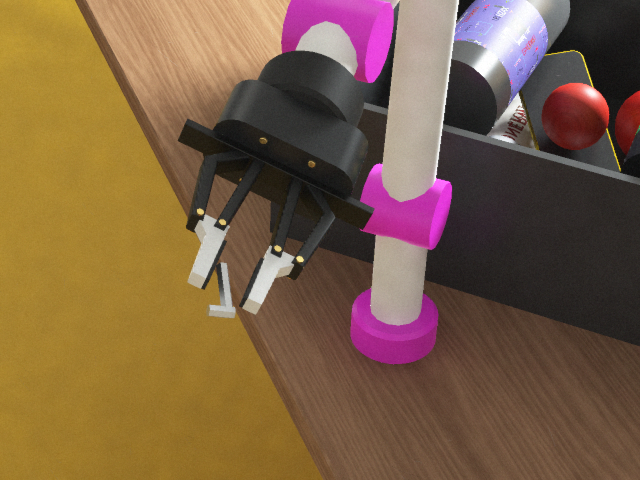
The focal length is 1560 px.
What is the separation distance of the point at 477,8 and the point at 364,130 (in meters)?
0.186

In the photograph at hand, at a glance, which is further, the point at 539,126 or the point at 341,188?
the point at 539,126

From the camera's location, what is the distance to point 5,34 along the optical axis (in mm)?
3108

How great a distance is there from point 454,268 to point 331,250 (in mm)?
126

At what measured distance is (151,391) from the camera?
7.604 feet

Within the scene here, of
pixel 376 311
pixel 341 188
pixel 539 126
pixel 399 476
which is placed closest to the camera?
pixel 341 188

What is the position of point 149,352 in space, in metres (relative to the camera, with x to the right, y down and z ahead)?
(-0.261, 0.172, 2.385)

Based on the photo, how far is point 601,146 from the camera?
154.0 cm

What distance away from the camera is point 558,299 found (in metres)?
1.417

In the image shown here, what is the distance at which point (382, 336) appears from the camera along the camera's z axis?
135.5 cm

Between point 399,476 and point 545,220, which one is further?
point 545,220

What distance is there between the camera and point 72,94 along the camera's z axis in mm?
2946

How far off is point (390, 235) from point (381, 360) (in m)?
0.129

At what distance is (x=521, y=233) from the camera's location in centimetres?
139.2

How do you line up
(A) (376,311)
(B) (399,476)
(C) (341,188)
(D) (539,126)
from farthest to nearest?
(D) (539,126) → (A) (376,311) → (B) (399,476) → (C) (341,188)

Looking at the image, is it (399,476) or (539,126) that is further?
(539,126)

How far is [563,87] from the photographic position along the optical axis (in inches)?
59.23

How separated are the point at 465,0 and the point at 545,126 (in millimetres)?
284

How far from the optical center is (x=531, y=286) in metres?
1.421

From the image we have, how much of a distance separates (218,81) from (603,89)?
427 millimetres

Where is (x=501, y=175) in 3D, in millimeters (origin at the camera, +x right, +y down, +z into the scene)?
(159, -56, 1366)

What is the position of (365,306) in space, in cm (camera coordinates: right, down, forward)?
(4.0, 5.9, 138.2)

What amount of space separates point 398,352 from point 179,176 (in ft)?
1.141
